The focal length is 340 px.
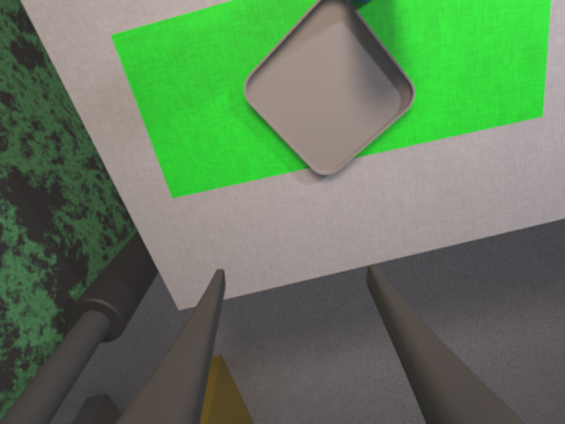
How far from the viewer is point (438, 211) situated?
1.575 feet

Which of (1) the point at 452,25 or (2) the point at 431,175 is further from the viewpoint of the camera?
(2) the point at 431,175

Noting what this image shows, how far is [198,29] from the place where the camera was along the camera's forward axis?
0.388 meters

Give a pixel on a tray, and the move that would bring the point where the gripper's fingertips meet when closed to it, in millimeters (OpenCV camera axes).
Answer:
(329, 86), offset (50, -181, 254)

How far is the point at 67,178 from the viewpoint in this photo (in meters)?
0.661

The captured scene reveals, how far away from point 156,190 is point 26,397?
28.2 cm

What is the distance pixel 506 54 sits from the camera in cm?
40.1

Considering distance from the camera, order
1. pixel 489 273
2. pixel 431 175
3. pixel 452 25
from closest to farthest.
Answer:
1. pixel 452 25
2. pixel 431 175
3. pixel 489 273

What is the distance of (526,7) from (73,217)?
0.765 m

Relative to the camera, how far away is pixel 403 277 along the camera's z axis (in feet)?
4.272

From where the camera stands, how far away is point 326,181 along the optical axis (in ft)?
1.516

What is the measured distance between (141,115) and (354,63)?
0.269 metres

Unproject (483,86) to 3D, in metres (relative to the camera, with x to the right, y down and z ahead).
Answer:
(0.240, -0.151, 0.415)

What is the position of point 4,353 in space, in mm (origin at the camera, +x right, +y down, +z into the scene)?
(-380, 194, 454)

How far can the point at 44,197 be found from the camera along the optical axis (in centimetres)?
59.2

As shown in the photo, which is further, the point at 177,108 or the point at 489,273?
the point at 489,273

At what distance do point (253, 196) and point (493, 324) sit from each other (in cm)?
136.4

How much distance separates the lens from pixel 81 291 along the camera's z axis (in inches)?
24.43
